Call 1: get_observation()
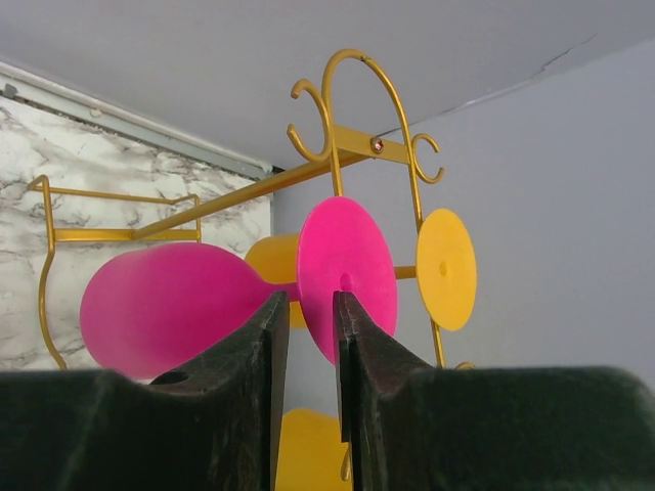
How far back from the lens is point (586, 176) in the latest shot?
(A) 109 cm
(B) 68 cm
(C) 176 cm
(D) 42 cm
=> (D) 42 cm
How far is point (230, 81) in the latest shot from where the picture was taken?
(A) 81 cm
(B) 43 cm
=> (B) 43 cm
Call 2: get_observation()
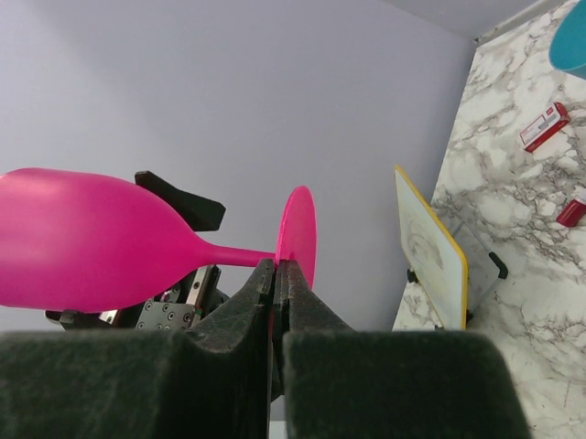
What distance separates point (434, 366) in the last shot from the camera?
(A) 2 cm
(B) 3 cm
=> (B) 3 cm
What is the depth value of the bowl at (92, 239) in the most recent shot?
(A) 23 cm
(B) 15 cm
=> (B) 15 cm
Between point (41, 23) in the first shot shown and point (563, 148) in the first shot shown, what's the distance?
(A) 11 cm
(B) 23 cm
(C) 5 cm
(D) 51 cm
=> (D) 51 cm
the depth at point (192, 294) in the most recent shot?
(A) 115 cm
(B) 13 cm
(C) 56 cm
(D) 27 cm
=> (D) 27 cm
